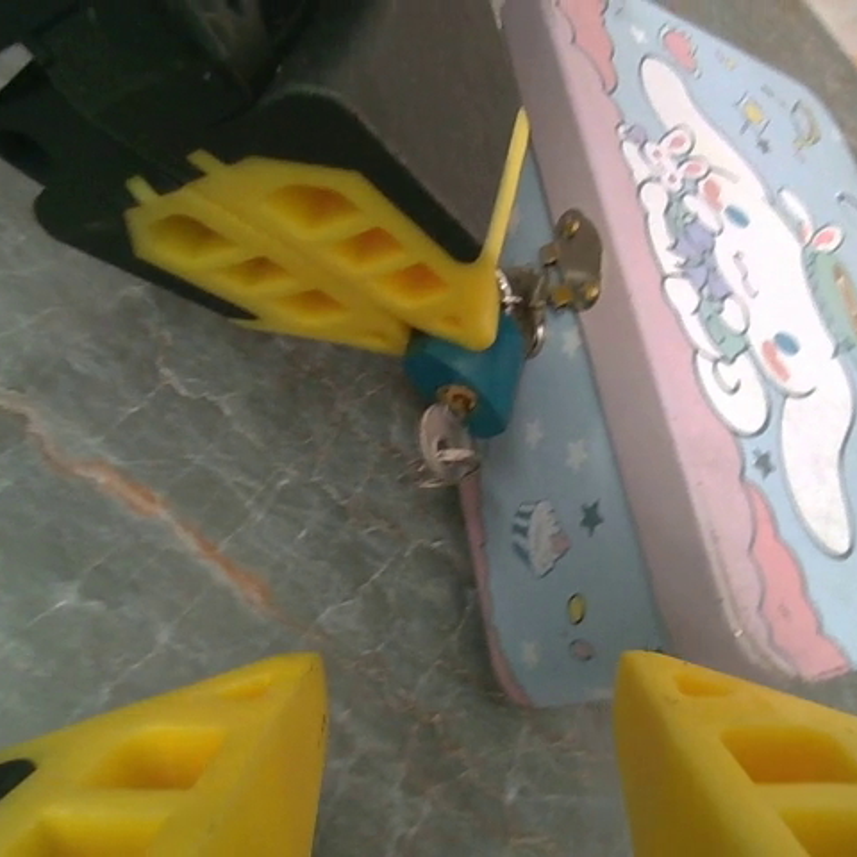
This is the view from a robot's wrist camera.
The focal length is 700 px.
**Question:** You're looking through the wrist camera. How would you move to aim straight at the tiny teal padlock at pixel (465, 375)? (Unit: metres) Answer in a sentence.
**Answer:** The move is 0.001 meters to the left and 0.025 meters up.

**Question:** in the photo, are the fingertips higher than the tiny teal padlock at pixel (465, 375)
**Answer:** No.

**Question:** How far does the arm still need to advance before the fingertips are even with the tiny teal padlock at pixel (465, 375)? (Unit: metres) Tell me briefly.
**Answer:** 0.047 meters.

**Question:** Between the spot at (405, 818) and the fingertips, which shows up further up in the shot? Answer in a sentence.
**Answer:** The fingertips are further up in the shot.

